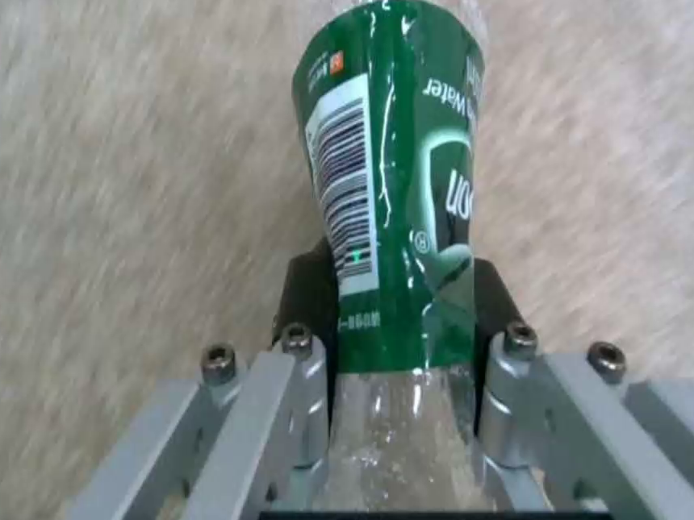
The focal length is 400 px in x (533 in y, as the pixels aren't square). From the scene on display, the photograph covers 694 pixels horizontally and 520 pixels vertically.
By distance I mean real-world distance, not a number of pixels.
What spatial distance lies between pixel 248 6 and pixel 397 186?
10.8cm

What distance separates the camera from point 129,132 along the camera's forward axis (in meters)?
0.139

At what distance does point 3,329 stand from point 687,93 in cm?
35.6

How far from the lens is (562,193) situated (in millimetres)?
196

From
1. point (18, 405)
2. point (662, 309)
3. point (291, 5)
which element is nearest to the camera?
point (18, 405)

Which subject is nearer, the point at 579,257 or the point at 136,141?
the point at 136,141

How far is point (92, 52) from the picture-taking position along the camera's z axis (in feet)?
0.461

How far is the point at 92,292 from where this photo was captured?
0.126m

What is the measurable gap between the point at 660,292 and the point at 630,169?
0.172 feet

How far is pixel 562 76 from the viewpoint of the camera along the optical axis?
0.695 feet

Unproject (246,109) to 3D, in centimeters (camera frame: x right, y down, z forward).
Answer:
(-3.9, -4.4, 15.4)

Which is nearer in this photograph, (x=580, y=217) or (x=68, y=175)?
(x=68, y=175)

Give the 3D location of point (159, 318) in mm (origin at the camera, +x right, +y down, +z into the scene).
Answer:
(-63, 15, 131)

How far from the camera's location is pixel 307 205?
0.506 ft

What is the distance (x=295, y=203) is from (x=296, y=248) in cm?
1.4

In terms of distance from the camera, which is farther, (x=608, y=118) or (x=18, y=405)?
(x=608, y=118)

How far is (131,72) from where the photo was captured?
143 millimetres

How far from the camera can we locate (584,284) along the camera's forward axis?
0.189 meters

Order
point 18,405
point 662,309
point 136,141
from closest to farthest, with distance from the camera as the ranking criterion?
point 18,405 < point 136,141 < point 662,309

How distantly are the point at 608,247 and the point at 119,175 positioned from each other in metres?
0.223

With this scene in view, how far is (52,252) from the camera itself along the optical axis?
125 millimetres

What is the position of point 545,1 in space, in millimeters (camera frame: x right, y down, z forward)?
(113, -111, 220)
